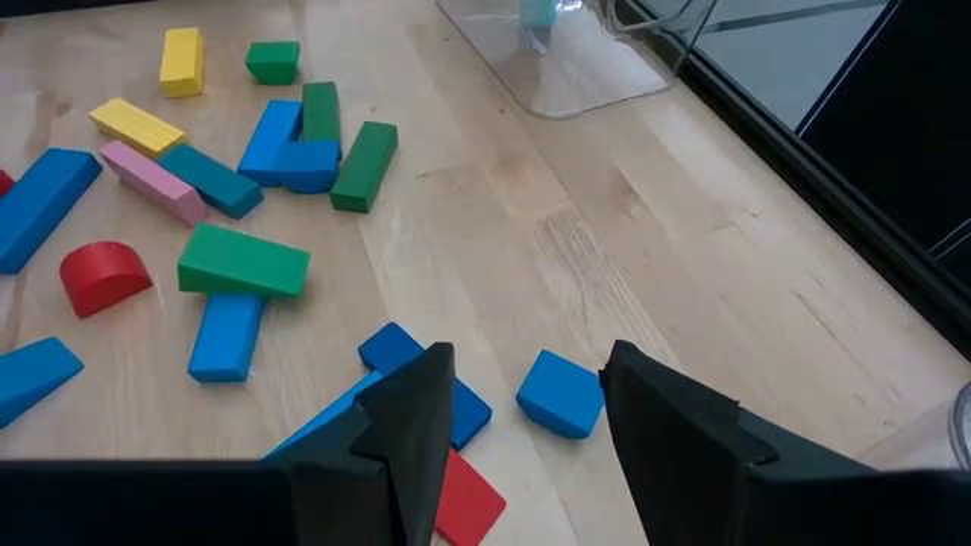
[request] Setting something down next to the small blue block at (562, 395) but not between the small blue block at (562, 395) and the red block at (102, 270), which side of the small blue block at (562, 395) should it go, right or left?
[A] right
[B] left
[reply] [A]
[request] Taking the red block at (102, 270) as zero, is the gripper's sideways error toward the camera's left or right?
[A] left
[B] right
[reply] [B]
